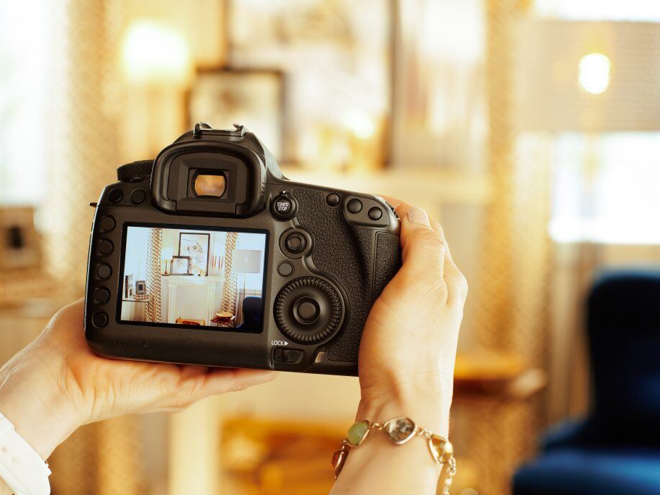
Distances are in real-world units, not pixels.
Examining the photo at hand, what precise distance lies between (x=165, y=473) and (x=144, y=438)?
0.49 feet

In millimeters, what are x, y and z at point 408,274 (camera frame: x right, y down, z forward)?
(75, 26, 787)

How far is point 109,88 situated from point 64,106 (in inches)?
6.7

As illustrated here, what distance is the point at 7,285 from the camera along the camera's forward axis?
2400 millimetres

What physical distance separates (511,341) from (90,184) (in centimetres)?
148

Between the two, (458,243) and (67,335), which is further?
(458,243)

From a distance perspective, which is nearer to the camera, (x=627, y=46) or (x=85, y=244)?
(x=627, y=46)

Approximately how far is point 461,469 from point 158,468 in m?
1.08

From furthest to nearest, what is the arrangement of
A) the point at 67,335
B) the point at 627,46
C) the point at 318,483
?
the point at 318,483
the point at 627,46
the point at 67,335

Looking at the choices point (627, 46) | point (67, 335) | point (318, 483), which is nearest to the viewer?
point (67, 335)

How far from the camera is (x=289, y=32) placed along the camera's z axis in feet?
9.28

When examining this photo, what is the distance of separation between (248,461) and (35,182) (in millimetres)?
1214

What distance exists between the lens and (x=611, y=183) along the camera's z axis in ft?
9.26

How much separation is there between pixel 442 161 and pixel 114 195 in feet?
6.99

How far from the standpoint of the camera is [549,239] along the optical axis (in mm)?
2747

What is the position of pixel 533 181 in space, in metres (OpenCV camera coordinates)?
(0.67, -0.22, 2.72)

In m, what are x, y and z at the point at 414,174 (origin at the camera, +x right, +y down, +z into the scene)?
(0.29, -0.25, 2.82)

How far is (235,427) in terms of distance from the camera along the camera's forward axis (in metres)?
2.65

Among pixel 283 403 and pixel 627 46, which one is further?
pixel 283 403

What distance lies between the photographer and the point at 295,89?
2.83 meters

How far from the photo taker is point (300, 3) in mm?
2810

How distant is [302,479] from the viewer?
2.50 meters

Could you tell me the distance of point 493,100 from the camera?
2665 mm
